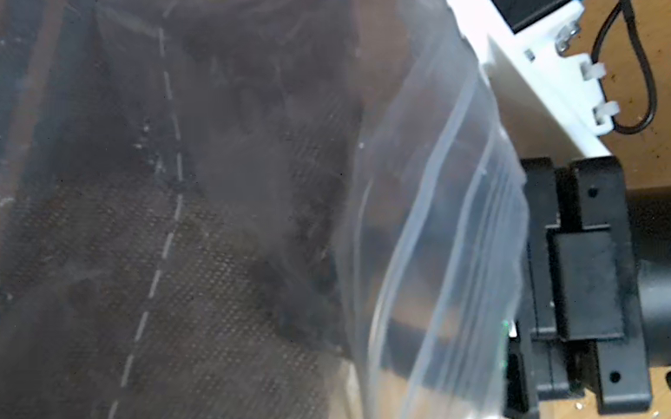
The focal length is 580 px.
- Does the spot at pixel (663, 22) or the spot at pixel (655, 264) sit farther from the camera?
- The spot at pixel (663, 22)
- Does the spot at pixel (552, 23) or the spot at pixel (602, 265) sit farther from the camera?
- The spot at pixel (552, 23)
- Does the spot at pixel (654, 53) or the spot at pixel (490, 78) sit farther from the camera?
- The spot at pixel (654, 53)
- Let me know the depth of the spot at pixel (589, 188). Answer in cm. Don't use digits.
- Seventeen centimetres
